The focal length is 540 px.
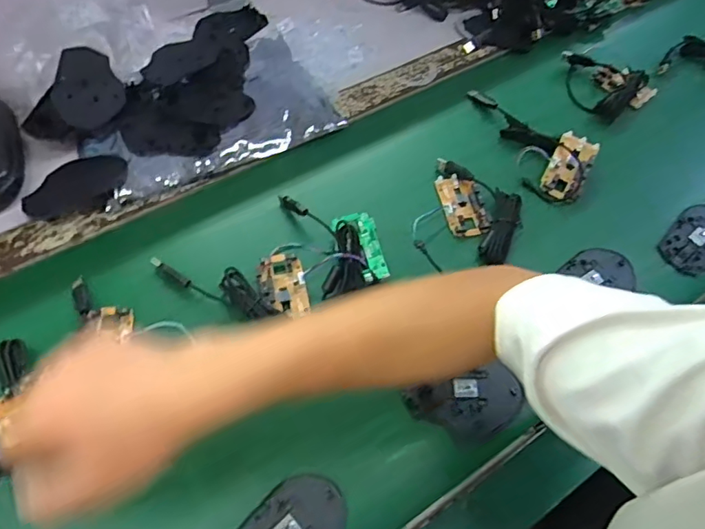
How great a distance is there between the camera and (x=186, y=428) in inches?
13.08

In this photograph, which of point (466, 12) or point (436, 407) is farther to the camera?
point (466, 12)

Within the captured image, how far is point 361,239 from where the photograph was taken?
56.9 centimetres

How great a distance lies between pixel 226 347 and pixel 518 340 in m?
0.190

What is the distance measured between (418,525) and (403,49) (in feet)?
2.007

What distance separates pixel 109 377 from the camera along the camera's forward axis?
323 millimetres

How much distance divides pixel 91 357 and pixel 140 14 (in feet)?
1.844

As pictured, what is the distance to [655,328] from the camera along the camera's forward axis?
0.948 ft

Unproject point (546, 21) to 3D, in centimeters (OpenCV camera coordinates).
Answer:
(28.9, -36.1, 80.0)

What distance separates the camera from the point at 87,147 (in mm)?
626

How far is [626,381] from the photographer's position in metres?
0.289

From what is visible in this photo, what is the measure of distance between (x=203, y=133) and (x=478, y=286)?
38.0 centimetres

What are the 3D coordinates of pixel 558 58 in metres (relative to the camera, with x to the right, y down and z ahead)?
(0.299, -0.298, 0.780)

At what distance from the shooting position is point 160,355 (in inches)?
13.29

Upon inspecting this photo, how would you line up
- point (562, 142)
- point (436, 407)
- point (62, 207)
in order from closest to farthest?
point (436, 407)
point (62, 207)
point (562, 142)

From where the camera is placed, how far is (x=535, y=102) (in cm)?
76.7

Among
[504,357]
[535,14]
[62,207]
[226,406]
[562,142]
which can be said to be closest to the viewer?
[226,406]

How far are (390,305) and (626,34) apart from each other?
33.44 inches

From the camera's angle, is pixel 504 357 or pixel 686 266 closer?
pixel 504 357

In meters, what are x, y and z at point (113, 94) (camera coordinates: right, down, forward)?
(-0.279, -0.199, 0.628)

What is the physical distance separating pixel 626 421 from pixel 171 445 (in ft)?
0.859

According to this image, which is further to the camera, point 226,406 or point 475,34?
point 475,34

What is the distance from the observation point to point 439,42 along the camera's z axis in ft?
2.570
